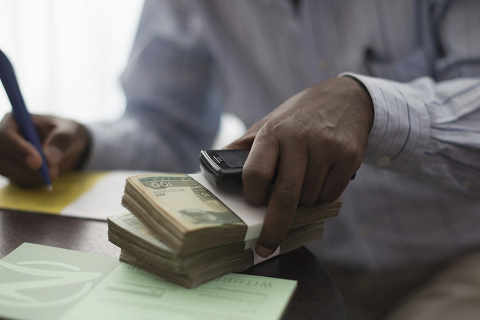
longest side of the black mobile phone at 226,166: 102 mm
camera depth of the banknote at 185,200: 303 mm
